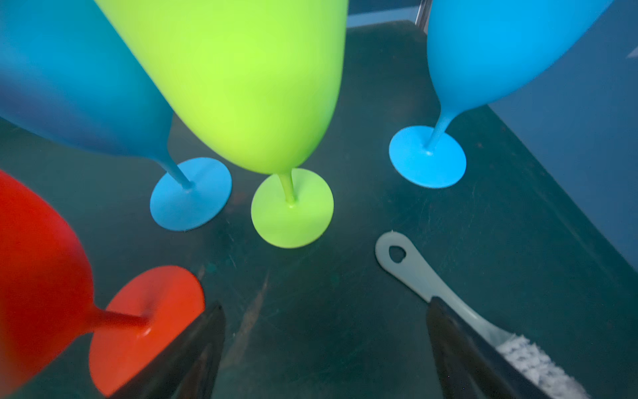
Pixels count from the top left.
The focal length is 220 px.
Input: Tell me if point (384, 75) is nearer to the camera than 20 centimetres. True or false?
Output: false
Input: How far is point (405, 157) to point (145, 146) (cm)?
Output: 21.4 centimetres
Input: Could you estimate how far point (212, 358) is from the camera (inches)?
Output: I'd estimate 3.5 inches.
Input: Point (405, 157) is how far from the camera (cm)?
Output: Looks like 22.4 centimetres.
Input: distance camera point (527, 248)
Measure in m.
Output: Estimated at 0.180 metres.
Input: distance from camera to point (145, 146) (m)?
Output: Depth: 0.139 metres.
